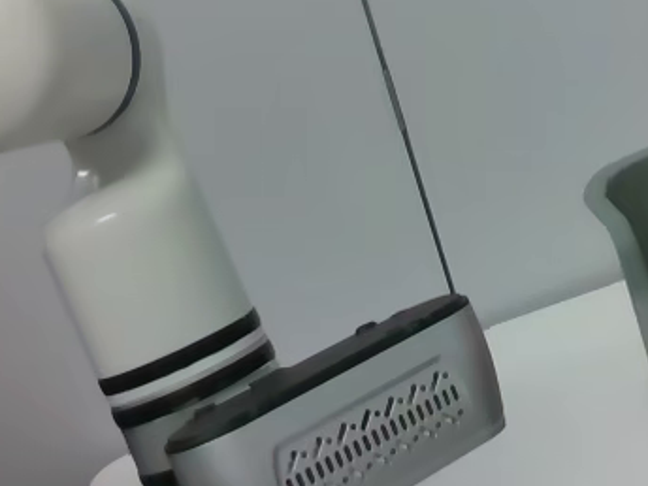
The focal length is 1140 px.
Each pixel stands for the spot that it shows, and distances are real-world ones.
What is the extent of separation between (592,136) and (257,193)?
24.5cm

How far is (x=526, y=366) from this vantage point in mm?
764

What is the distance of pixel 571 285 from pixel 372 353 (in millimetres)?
510

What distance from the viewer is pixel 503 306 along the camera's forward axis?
85.7 cm

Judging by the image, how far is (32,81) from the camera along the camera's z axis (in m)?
0.36

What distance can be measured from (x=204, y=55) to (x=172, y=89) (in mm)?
32

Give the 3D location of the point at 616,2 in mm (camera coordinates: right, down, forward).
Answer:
(203, -167, 778)

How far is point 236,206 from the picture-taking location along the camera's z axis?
0.81 meters

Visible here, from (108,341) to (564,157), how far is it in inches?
19.81

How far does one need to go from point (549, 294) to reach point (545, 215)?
0.06m

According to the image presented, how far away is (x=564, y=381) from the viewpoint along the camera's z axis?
731 mm

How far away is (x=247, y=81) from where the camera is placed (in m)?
0.78

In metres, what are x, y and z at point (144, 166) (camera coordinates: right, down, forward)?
(-0.062, -0.026, 0.395)

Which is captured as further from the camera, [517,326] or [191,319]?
[517,326]

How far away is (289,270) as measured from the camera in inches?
32.91

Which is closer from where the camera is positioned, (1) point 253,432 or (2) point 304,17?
(1) point 253,432

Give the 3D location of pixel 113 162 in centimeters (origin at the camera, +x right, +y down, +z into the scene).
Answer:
(-7.2, -2.8, 39.4)

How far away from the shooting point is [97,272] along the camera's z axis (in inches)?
15.21

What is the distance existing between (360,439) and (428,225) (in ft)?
1.54

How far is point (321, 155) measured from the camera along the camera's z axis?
2.641ft

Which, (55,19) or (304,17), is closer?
(55,19)
